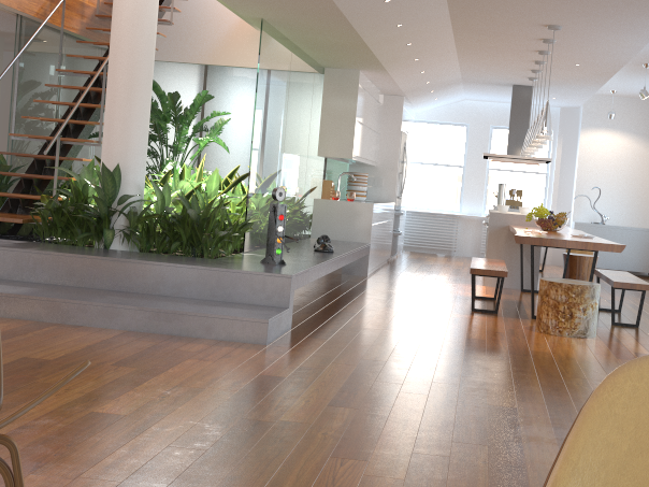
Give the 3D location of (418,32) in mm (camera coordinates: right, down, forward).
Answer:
(854, -1912, 8576)

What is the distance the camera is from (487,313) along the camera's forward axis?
26.6 ft

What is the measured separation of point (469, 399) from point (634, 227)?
1035cm

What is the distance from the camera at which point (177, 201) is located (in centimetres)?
739

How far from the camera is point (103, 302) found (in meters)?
5.89

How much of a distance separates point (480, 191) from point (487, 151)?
67 centimetres

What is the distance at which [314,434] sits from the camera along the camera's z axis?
3776mm

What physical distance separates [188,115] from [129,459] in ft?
23.8

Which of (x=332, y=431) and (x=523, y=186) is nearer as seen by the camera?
(x=332, y=431)

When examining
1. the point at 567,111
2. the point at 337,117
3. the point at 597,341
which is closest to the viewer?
the point at 597,341

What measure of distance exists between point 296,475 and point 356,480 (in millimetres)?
203

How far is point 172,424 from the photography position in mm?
3786

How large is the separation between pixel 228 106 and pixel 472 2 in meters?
4.56

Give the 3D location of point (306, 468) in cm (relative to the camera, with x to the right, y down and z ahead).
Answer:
(-6, 78, 333)

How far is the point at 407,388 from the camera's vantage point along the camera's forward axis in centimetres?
477

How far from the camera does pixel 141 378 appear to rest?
4553mm

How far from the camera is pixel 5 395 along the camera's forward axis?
13.3ft

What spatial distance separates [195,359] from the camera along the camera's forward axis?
511 centimetres

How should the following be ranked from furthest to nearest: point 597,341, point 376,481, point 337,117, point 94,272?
1. point 337,117
2. point 597,341
3. point 94,272
4. point 376,481

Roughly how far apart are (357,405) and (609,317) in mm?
4839

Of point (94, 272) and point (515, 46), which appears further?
point (515, 46)

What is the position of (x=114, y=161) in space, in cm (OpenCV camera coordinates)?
(-154, -60, 711)

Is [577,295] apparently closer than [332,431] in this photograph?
No
